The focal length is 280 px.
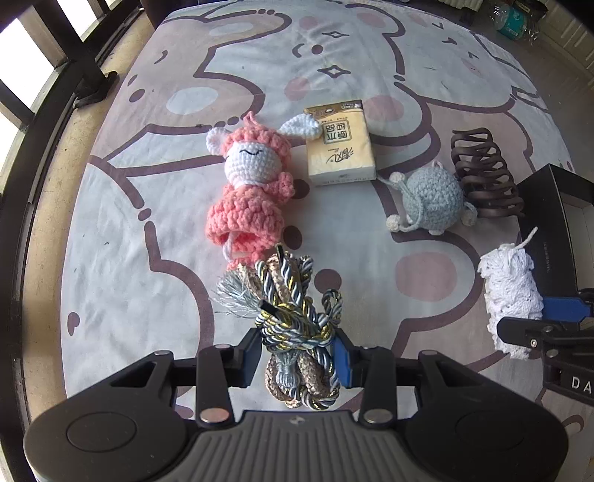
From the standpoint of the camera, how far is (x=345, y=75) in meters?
0.26

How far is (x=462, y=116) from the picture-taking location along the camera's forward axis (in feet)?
0.83

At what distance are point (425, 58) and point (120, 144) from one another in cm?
42.2

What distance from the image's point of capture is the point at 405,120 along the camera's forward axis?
9.75 inches

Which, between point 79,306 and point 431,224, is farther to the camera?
point 79,306

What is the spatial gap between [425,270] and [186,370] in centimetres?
20.2

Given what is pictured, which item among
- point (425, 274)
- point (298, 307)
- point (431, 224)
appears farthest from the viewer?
point (425, 274)

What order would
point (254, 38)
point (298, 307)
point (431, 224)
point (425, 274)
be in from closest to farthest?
point (298, 307)
point (431, 224)
point (425, 274)
point (254, 38)

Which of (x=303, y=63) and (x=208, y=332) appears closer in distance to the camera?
(x=208, y=332)

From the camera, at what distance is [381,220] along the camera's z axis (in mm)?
227

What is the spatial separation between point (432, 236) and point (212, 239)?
0.19 meters

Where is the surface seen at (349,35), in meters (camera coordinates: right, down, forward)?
(0.077, -0.332, 0.280)

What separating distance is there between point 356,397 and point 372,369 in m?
0.13

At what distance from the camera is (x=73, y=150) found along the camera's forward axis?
0.31 meters

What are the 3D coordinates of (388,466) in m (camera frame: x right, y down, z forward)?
(0.019, 0.040, 0.043)

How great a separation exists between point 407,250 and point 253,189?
0.14m

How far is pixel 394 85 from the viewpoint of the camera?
25.9cm

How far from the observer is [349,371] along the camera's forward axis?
0.10 m

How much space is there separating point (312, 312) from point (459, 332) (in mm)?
160

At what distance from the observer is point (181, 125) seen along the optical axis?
0.25 m

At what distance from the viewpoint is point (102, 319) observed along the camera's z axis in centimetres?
21.6

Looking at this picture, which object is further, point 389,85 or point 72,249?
point 389,85

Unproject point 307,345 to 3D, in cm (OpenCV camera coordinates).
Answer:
(0.6, 3.7, 13.4)
